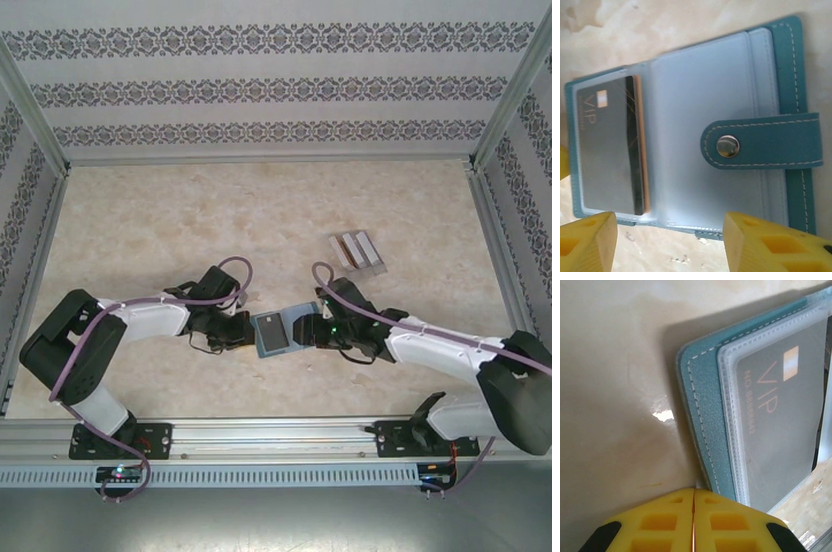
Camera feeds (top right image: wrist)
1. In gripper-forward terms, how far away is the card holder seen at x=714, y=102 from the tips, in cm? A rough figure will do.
4 cm
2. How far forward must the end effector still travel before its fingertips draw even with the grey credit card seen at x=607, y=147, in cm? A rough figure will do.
6 cm
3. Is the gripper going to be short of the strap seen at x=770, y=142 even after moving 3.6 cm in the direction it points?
no
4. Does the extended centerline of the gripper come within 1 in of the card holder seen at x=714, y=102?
no
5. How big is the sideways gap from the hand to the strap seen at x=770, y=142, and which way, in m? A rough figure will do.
0.04 m to the right
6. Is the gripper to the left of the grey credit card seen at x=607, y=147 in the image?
no
